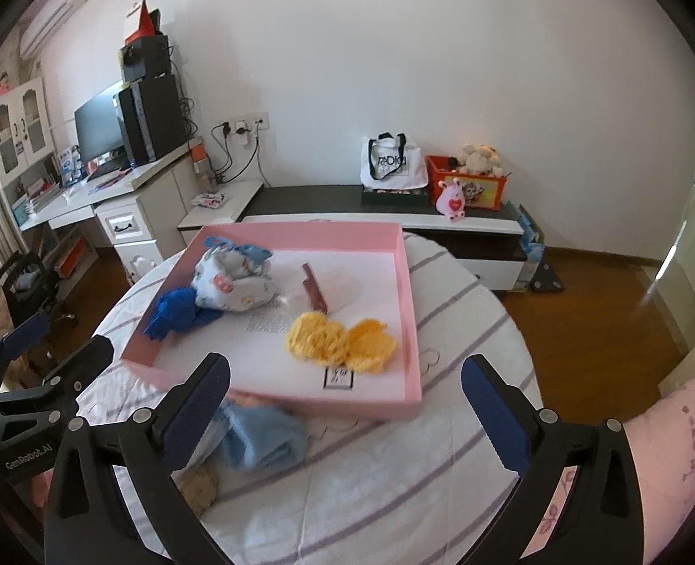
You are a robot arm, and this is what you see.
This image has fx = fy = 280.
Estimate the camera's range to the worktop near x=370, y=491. 169 millimetres
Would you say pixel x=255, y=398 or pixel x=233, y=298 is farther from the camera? pixel x=233, y=298
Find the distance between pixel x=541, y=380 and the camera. 917 millimetres
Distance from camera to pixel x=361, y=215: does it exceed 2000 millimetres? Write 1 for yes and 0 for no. 0
